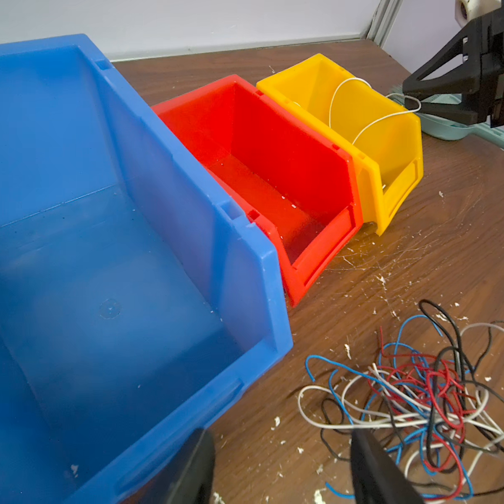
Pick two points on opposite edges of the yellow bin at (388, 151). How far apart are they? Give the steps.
Actual size ≈ 18.5 cm
Edge pixels: (303, 60), (409, 192)
Size in pixels = √((409 − 303)² + (192 − 60)²) = 169 px
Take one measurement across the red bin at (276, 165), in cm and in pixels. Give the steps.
Actual size ≈ 18.8 cm
Edge pixels: (215, 81), (336, 252)
Size in pixels = √((336 − 215)² + (252 − 81)²) = 209 px
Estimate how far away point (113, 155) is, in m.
0.249
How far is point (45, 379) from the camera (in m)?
0.192
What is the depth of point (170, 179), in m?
0.181
